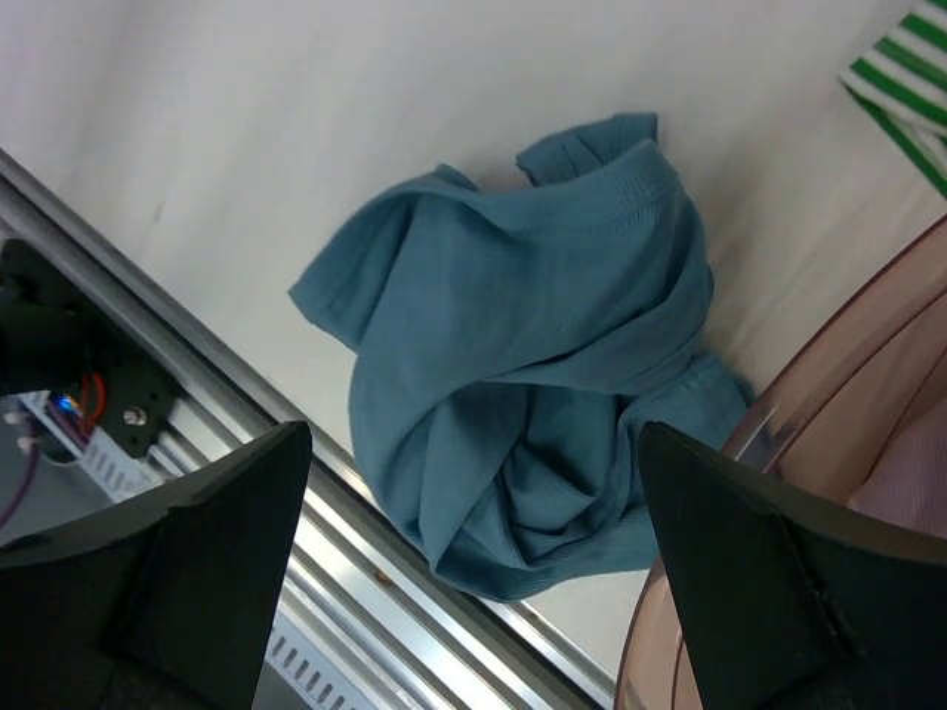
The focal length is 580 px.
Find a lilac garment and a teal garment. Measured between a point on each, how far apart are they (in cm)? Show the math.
Lilac garment: at (906, 488), depth ≈ 20.5 cm
Teal garment: at (524, 324), depth ≈ 22.8 cm
Gap in the image plane ≈ 14.8 cm
Depth gap = 22.8 − 20.5 = 2.3 cm
Distance = √(gap in the image plane² + depth gap²) = √(14.8² + 2.3²) = 15.0 cm
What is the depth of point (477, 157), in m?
0.31
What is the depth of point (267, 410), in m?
0.38
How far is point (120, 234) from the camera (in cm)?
40.9
